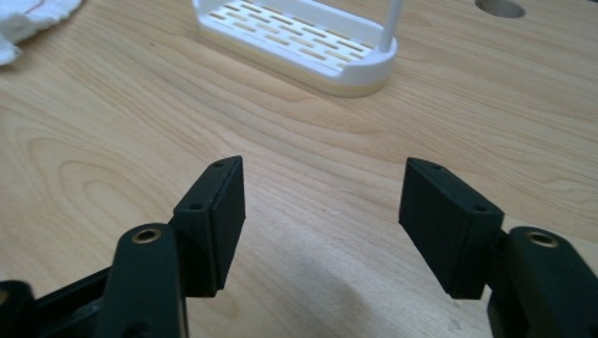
Between the rack at pixel (303, 42) and the point at (62, 114), the greater distance from the camera belongs to the rack at pixel (303, 42).
Between the point at (203, 248) and the point at (488, 54), the greater distance from the camera belongs to the point at (488, 54).
Between the point at (519, 148) and the point at (253, 78), the greater distance from the camera belongs to the point at (253, 78).
The z-distance from the camera to the point at (549, 142) is 0.188 metres.
The distance between the lens and the point at (257, 104) is 0.199 metres.
